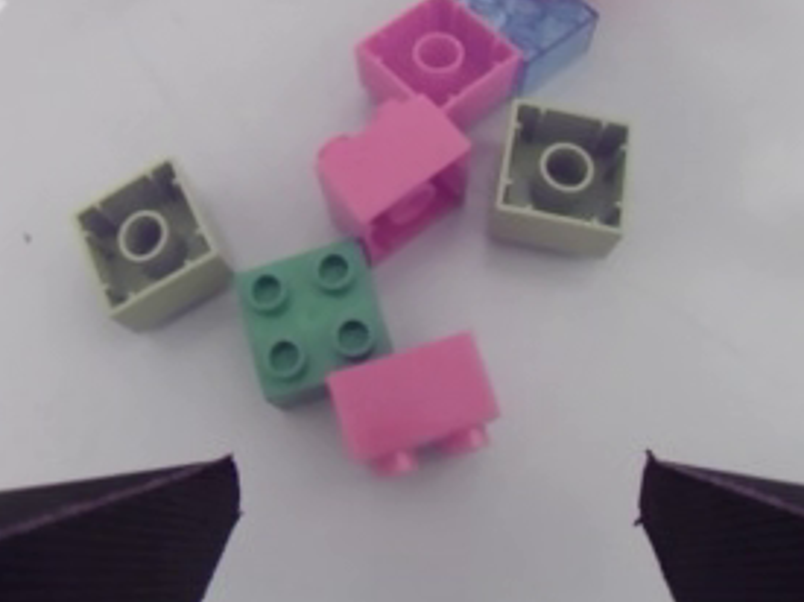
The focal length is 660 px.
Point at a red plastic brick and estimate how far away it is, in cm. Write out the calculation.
Pixel: (416, 398)
Edges: (339, 432), (489, 383)
Apparent span = √((489 - 339)² + (432 - 383)²) = 158 px
True span ≈ 3.2 cm
Depth = focal length × true span / apparent span = 660 × 3.2 / 158 = 13.4 cm
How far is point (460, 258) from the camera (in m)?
0.17
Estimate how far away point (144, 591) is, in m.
0.07
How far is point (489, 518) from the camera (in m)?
0.16
